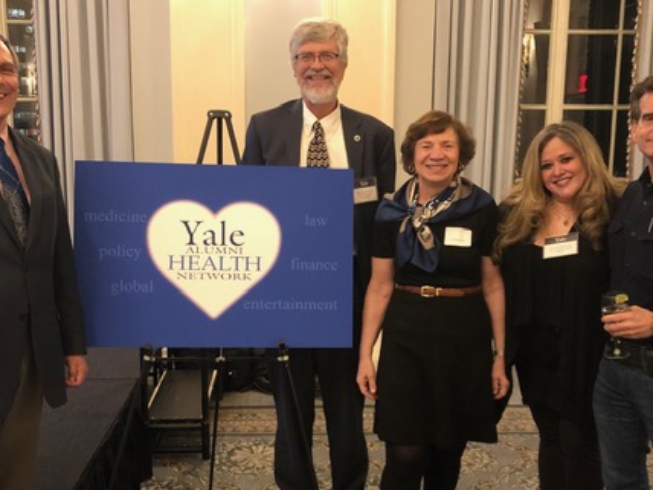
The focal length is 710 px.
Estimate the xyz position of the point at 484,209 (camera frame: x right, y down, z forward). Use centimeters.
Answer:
(45, -10, 206)

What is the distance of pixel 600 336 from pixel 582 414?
0.24 m

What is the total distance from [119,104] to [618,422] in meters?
3.68

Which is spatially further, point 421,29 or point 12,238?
point 421,29

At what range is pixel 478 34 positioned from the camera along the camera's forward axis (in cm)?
469

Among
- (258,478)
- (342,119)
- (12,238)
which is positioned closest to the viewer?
(12,238)

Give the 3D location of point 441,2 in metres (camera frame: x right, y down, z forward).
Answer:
(0.73, -1.53, 4.61)

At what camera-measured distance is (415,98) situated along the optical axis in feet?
15.4

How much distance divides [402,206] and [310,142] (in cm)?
47

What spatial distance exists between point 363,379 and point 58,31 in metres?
3.47

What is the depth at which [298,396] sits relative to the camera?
242 cm

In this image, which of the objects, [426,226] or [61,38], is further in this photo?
[61,38]

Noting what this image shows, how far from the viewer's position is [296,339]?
6.71 ft

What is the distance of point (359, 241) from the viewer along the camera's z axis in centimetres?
235

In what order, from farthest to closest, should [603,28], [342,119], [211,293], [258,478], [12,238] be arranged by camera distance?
[603,28] > [258,478] > [342,119] > [211,293] > [12,238]

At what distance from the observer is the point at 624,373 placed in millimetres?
1846

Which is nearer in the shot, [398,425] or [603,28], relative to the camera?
[398,425]

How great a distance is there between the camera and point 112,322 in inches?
77.0

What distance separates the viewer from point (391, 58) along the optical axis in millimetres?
4524

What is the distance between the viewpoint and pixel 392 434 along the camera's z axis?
6.65 ft

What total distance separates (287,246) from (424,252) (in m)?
0.39

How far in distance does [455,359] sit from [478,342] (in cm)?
9

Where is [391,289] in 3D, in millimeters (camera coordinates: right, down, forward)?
(192, 132, 2104)
